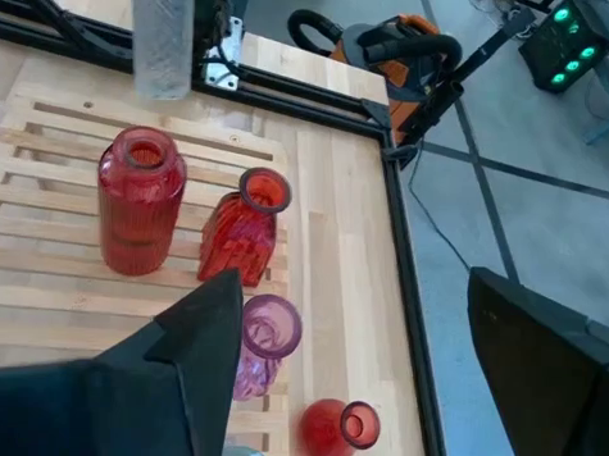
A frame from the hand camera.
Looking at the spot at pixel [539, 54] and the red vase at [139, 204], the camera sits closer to the red vase at [139, 204].
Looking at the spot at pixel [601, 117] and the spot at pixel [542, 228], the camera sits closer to the spot at pixel [542, 228].
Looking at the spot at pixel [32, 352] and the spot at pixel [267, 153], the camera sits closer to the spot at pixel [32, 352].
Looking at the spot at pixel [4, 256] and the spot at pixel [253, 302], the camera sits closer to the spot at pixel [253, 302].
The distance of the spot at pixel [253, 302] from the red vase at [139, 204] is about 9.3 cm.
